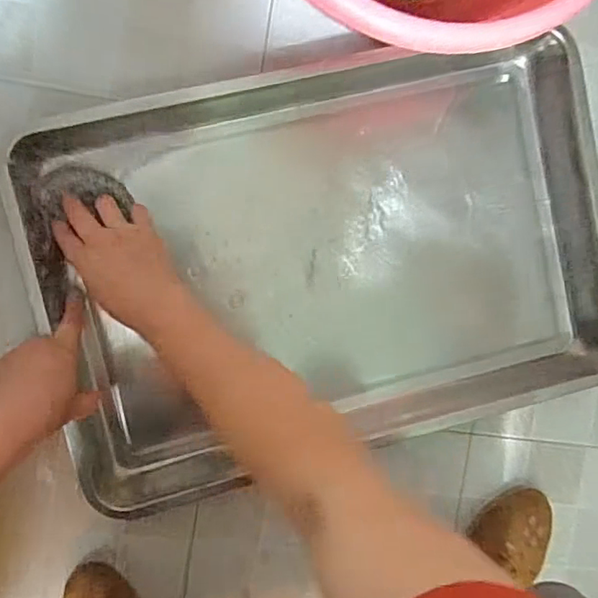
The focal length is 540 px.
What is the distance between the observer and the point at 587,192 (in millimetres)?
603

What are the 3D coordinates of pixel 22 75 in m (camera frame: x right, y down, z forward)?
(-0.263, -0.212, 0.482)

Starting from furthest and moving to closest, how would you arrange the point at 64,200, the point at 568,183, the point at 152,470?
the point at 568,183 > the point at 152,470 > the point at 64,200

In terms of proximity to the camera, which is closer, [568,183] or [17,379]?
[17,379]

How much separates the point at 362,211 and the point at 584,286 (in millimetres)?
262

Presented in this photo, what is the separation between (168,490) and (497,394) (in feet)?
1.17

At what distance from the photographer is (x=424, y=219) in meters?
0.61

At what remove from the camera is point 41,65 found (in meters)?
0.49

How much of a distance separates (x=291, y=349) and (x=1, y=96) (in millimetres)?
377

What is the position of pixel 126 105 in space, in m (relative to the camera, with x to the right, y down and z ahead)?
(-0.169, -0.190, 0.507)

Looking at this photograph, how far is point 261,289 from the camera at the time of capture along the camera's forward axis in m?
0.58

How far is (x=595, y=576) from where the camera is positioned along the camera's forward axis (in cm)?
70.6

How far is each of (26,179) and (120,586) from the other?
429 mm

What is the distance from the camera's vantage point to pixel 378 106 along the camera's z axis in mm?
567

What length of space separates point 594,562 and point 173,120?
0.71m

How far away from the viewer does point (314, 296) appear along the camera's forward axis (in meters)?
0.58

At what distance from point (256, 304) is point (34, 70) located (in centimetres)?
31.9

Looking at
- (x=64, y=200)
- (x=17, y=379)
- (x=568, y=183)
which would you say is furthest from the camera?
(x=568, y=183)

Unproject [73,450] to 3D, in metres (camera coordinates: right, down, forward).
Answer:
(-0.214, 0.144, 0.501)

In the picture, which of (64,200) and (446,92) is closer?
(64,200)

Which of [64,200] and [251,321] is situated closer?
[64,200]

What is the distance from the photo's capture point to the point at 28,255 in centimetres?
47.6

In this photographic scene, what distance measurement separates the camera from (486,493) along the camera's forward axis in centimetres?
65.5
